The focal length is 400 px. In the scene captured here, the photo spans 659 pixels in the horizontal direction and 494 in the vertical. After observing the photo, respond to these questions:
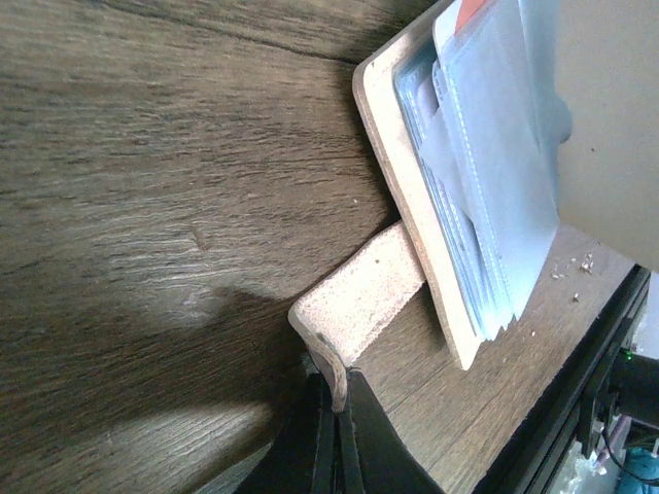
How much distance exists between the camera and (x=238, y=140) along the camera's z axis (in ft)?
0.24

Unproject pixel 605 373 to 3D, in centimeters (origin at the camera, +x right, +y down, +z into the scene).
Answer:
(25.2, 11.4, 37.0)

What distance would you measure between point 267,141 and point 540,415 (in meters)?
0.29

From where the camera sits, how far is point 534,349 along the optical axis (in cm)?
23.1

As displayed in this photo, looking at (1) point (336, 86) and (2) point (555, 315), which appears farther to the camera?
(2) point (555, 315)

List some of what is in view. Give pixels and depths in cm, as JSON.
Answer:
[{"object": "pale blue card sleeves", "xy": [484, 175], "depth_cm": 11.7}]

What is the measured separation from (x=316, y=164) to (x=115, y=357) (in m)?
0.05

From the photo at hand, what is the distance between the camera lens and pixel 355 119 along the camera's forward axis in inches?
3.73

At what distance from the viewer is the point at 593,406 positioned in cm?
34.5

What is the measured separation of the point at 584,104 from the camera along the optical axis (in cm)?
12.7

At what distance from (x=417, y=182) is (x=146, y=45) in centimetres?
6.7

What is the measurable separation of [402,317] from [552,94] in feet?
0.29

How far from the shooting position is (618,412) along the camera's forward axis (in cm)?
39.6

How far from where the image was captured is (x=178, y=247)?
0.07 meters

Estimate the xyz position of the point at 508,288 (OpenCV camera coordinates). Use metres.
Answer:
(0.061, 0.013, 0.140)

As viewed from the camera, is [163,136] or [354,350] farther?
[354,350]

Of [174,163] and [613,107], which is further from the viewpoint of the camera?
[613,107]

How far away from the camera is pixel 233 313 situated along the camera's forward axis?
0.253ft
